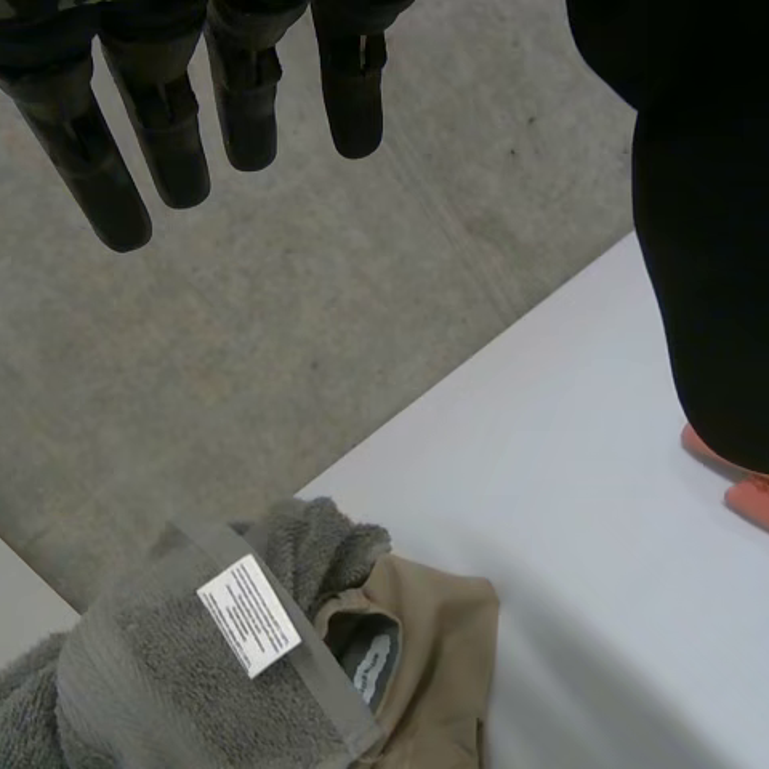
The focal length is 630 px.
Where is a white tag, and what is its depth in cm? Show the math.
Position in the image: (239, 599)
Opposite edges: (224, 572), (277, 658)
Size in the image = sqrt((277 - 224)**2 + (658 - 572)**2) = 101 px
Physical size ~ 4.3 cm
Distance from the camera = focal length * physical size / size in the image = 630 * 4.3 / 101 = 26.8 cm
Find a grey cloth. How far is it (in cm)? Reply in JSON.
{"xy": [143, 688], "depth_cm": 26.4}
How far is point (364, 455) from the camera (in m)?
0.651
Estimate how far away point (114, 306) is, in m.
0.622
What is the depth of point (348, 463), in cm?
66.5
